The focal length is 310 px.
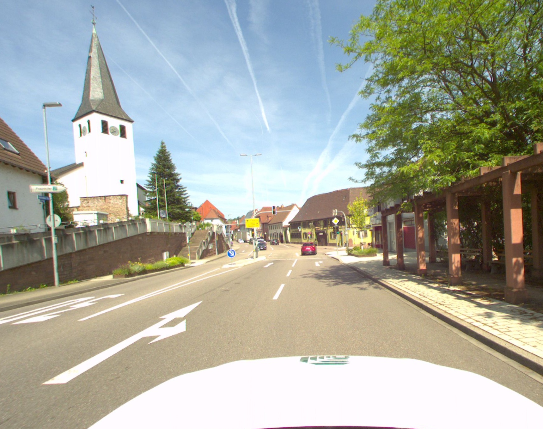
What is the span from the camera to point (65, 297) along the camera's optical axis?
12277 mm

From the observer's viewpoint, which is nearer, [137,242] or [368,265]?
[368,265]

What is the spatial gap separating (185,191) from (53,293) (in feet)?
152

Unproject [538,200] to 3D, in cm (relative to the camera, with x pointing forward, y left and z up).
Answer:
(788, -780, 44)

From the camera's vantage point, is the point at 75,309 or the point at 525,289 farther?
the point at 75,309

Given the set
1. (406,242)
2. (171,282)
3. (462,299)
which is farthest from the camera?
(406,242)

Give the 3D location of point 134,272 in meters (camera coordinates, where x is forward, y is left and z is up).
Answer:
(19.70, 7.99, -3.47)

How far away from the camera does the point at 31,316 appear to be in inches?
323

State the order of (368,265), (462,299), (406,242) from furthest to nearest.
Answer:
(406,242)
(368,265)
(462,299)

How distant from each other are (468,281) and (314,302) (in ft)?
16.1

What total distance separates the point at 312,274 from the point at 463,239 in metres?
6.95

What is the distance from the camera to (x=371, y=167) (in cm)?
1009

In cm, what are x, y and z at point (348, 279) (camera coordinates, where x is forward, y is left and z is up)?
(1196, -317, -261)

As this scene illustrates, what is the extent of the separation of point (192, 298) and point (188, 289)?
202 cm

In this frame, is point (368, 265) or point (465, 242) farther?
point (368, 265)

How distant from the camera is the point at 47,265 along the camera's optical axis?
16112 millimetres

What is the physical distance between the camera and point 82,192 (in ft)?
182

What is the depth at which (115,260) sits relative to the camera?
23.7 metres

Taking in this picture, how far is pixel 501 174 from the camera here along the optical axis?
19.3 feet

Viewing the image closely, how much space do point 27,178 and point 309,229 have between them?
5651 centimetres

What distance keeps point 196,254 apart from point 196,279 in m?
27.3

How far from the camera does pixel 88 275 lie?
64.8 ft

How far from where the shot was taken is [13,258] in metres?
13.8
